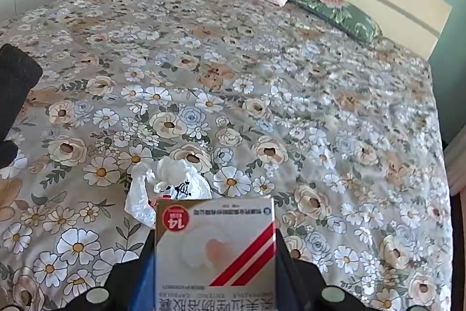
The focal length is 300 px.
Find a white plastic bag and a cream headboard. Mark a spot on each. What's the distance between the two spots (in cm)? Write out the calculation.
White plastic bag: pixel (174, 177), depth: about 51.7 cm
Cream headboard: pixel (408, 13), depth: about 145.5 cm
Gap in the image plane: about 166.1 cm
Depth gap = 145.5 - 51.7 = 93.8 cm
Total distance = sqrt(gap in the image plane^2 + depth gap^2) = sqrt(166.1^2 + 93.8^2) = 190.8 cm
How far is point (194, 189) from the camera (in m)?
0.520
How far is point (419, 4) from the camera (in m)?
1.384
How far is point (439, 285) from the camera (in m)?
0.516
